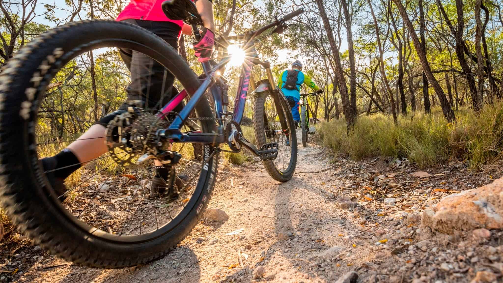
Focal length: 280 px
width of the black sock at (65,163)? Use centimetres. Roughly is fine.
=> Looks like 9 centimetres.
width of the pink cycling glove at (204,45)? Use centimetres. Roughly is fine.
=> Looks like 9 centimetres.
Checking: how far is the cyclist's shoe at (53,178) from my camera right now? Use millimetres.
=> The camera is 809 millimetres from the cyclist's shoe at (53,178).
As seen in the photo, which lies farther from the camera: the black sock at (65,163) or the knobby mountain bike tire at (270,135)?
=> The knobby mountain bike tire is further away.
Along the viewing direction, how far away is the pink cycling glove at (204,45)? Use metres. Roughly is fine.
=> Somewhere near 1.35 metres.
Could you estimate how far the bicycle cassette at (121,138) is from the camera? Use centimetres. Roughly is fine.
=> I'd estimate 97 centimetres.
